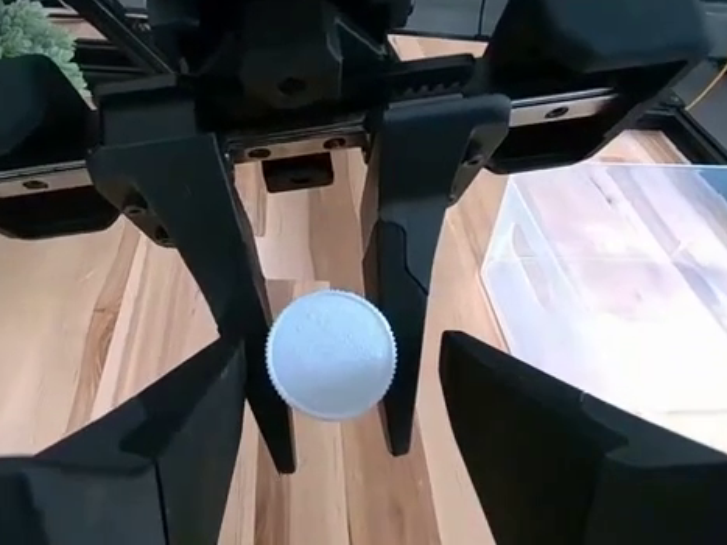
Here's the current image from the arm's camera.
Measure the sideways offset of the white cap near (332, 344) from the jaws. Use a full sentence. The side offset from the fingertips to the white cap near (332, 344) works out to 0.5 cm left.
